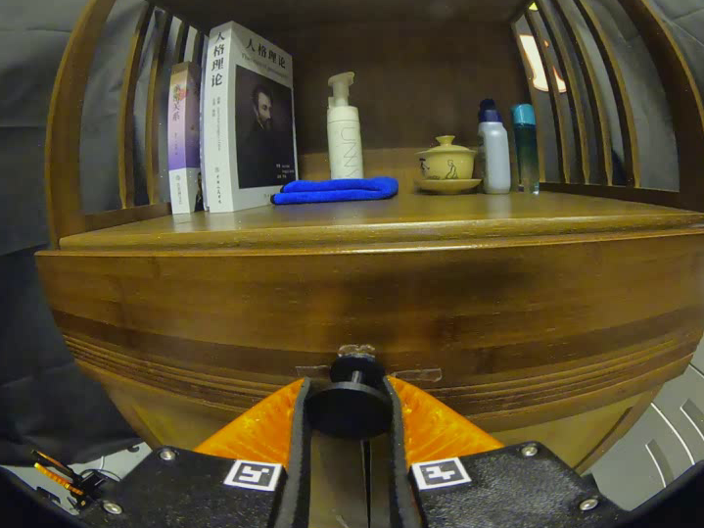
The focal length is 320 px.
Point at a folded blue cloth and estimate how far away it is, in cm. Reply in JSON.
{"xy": [336, 190], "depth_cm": 37.6}
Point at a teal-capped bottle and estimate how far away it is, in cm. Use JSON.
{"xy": [525, 145], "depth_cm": 37.9}
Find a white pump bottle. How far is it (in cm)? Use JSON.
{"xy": [344, 130], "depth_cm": 40.5}
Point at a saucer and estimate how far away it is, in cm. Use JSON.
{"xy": [448, 186], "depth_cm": 38.1}
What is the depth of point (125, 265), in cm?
18.4
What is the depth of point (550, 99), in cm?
34.9
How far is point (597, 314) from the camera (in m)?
0.144
